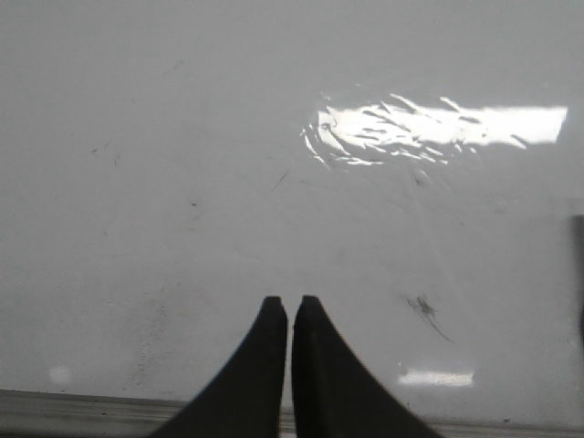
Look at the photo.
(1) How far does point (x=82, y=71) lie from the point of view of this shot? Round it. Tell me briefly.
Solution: The camera is separated from point (x=82, y=71) by 12 inches.
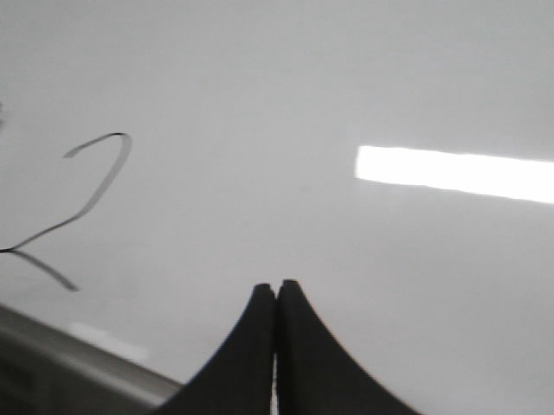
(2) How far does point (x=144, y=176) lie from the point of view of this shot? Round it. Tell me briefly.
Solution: The camera is separated from point (x=144, y=176) by 14 inches.
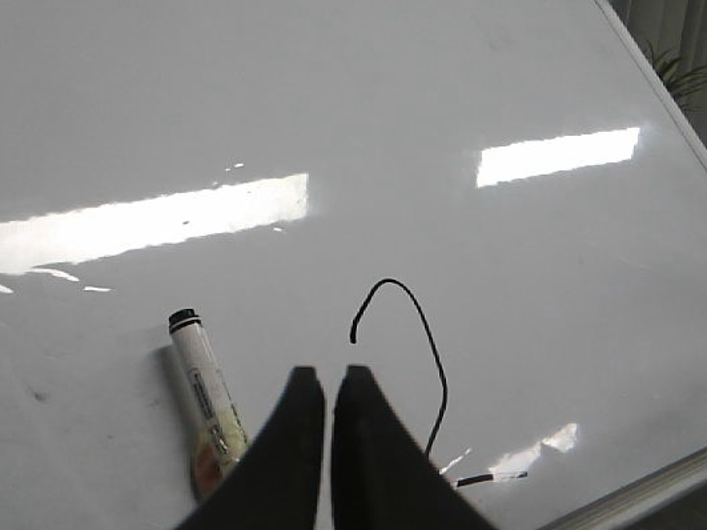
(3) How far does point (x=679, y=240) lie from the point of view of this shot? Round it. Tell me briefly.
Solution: The camera is separated from point (x=679, y=240) by 22 inches.
